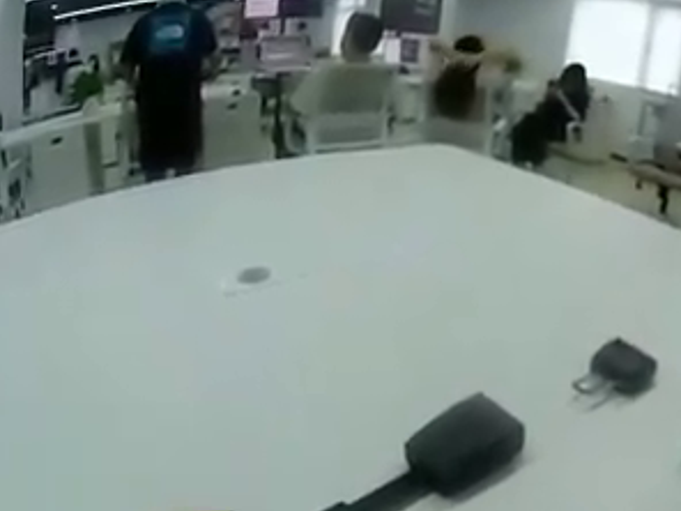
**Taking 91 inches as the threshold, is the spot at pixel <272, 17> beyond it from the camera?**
yes

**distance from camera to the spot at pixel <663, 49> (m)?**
3.883 meters

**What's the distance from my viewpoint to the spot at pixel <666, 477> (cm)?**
26.0 centimeters

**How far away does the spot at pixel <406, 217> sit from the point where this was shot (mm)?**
771 millimeters

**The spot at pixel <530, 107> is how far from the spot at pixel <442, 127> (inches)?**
34.9 inches

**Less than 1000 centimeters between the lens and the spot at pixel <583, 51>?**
yes

